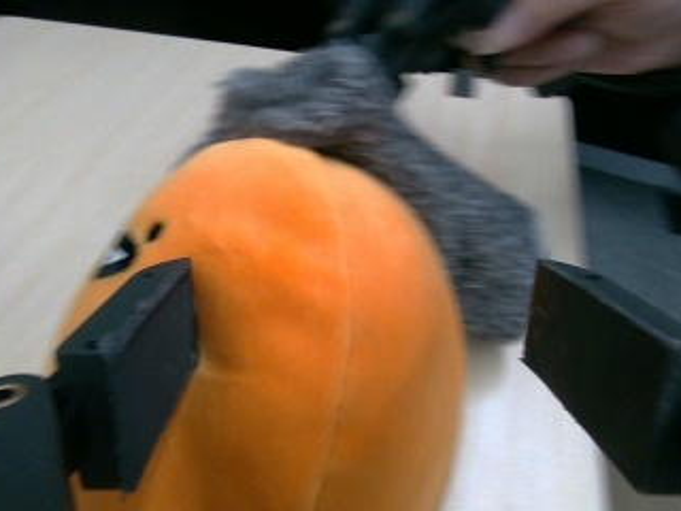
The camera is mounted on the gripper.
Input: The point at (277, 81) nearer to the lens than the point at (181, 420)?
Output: No
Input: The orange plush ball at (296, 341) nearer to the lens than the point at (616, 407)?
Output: No
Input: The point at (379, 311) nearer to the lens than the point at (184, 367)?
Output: No
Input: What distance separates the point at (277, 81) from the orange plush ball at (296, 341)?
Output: 81mm
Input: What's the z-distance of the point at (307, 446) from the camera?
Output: 97mm
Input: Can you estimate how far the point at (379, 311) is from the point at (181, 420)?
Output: 47mm
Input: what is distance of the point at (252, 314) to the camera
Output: 86mm
